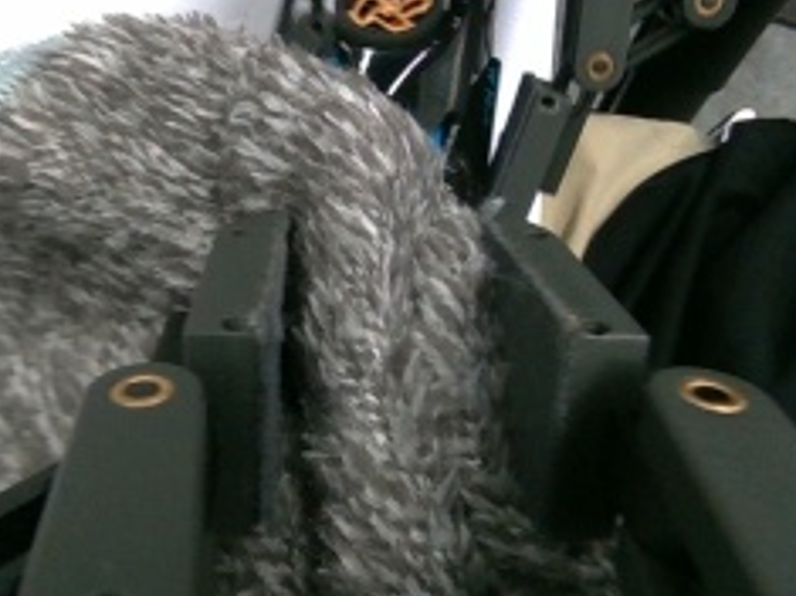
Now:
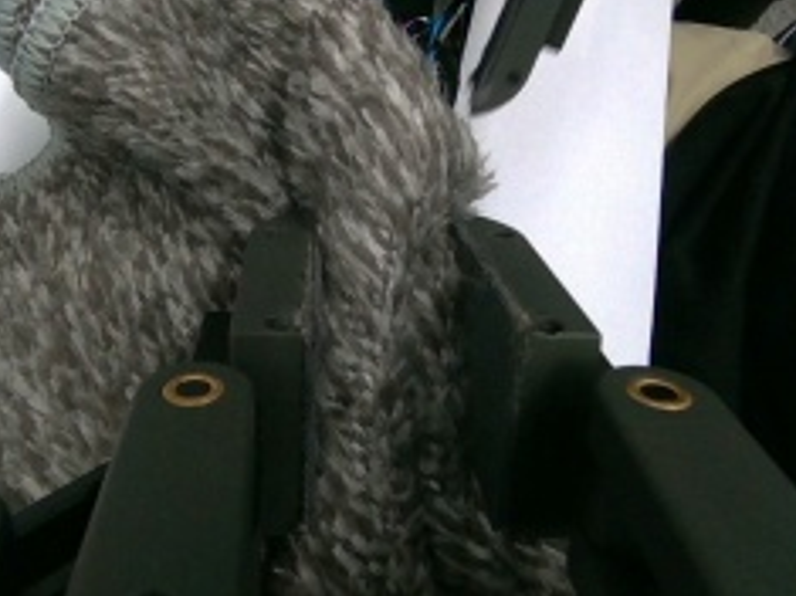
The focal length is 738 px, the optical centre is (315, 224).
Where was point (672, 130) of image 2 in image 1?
[594, 222]
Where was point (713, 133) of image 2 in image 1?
[635, 225]
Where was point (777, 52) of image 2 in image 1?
[703, 141]
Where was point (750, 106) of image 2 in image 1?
[672, 197]
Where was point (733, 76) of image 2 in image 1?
[655, 167]
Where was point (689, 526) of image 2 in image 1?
on the gripper
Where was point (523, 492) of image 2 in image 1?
on the gripper
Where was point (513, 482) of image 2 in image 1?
on the gripper
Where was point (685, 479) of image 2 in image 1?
on the gripper
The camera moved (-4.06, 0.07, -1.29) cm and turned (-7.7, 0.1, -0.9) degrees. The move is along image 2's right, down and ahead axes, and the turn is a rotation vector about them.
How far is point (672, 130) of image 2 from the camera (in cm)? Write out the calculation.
In image 1: (594, 222)
Lens distortion: small
With the camera's turn undone = (594, 222) rotated by (7.7, -0.1, 0.9) degrees = (596, 127)
Parallax in x = 596 - 672 = -76 px
Pixels from centre = 596 - 315 = 281 px
Depth = (focal length × move right - pixels from centre × move ahead) / parallax = (738 × (-4.06) - 281 × (-1.29)) / (-76) = (-2996.28 - (-362.49)) / (-76) = -2633.79 / (-76) = 34.7 cm
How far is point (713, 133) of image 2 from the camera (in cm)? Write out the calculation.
In image 1: (635, 225)
Lens distortion: small
With the camera's turn undone = (635, 225) rotated by (7.7, -0.1, 0.9) degrees = (637, 130)
Parallax in x = 637 - 713 = -76 px
Pixels from centre = 637 - 315 = 322 px
Depth = (focal length × move right - pixels from centre × move ahead) / parallax = (738 × (-4.06) - 322 × (-1.29)) / (-76) = (-2996.28 - (-415.38)) / (-76) = -2580.9 / (-76) = 34.0 cm
